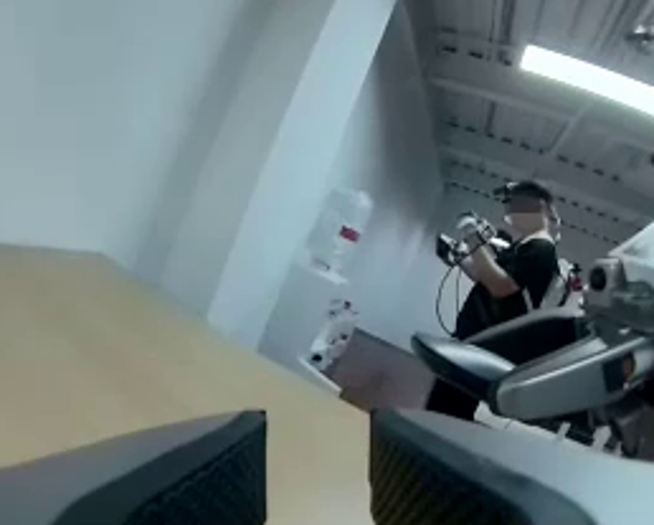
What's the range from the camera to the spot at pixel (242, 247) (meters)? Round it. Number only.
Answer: 1.3
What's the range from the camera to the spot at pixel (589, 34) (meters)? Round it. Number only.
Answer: 1.9
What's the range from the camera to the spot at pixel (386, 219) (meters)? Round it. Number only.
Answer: 3.4
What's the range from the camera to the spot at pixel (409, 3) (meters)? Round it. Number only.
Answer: 2.2
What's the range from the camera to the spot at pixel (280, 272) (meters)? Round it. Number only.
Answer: 1.6
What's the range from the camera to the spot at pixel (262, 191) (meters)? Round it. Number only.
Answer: 1.3
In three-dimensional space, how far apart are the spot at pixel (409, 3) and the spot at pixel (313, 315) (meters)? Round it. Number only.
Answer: 2.1
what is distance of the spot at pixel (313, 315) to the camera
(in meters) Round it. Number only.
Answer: 2.1
